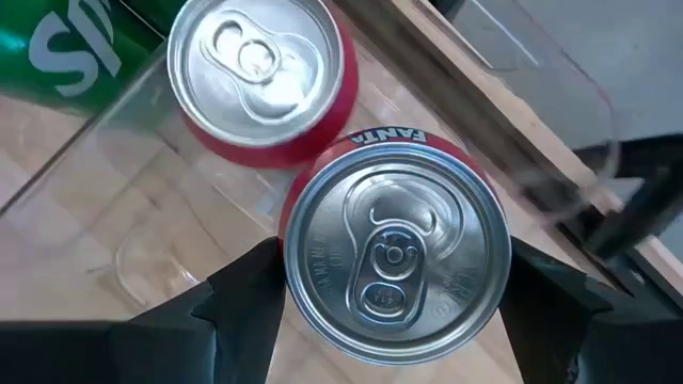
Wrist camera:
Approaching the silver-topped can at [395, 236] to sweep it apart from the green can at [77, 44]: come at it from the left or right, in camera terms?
Left

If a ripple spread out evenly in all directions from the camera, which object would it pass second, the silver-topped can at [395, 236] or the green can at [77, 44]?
The green can

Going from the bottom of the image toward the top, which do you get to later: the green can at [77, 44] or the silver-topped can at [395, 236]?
The green can

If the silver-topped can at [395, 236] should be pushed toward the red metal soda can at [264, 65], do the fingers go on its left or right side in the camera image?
Right

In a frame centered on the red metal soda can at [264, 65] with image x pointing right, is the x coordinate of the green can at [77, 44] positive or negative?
Negative

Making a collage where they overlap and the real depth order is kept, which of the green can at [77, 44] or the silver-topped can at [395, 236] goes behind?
The green can

